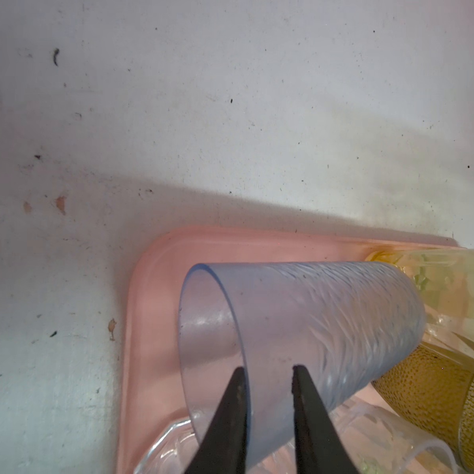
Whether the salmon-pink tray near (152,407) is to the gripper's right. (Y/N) N.
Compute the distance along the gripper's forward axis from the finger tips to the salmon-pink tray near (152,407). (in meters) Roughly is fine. Around 0.03 m.
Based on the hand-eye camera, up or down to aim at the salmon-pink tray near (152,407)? Down.
